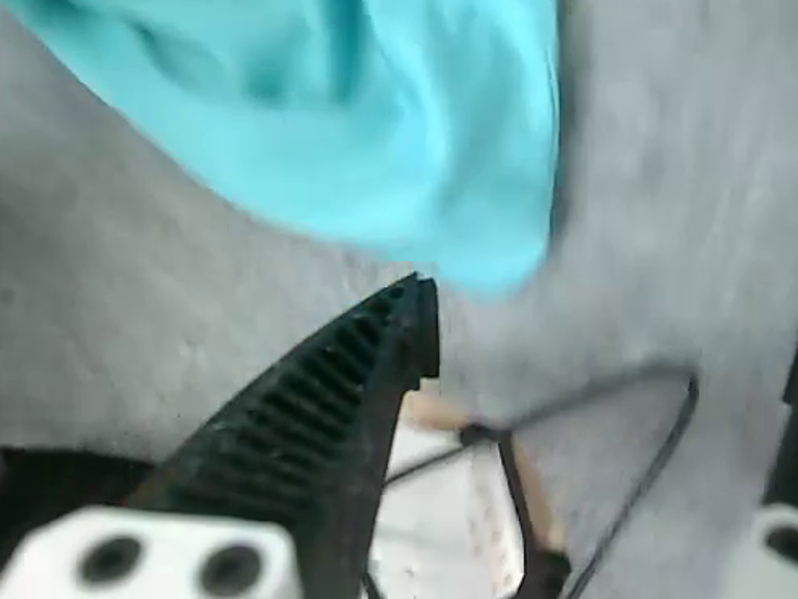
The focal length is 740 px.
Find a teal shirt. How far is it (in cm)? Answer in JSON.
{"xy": [331, 33], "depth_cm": 20.9}
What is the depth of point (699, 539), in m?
0.276
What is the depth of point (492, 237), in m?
0.232
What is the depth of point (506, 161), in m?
0.223
